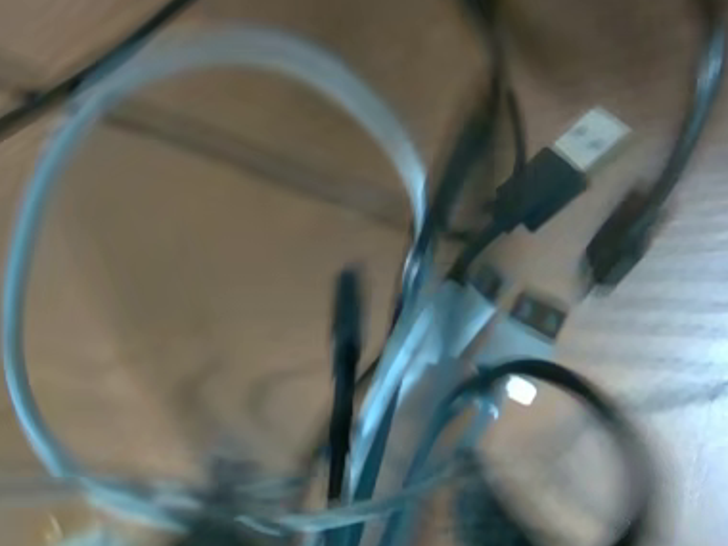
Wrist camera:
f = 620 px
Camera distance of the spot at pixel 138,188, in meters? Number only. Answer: 0.392
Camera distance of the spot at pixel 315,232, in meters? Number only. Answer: 0.287
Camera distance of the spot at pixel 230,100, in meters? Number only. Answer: 0.299
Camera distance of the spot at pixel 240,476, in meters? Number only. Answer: 0.416
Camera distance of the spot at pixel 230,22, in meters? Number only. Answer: 0.284
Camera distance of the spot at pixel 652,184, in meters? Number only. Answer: 0.182
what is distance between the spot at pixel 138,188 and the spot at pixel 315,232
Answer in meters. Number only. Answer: 0.164
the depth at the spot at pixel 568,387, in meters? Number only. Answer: 0.223
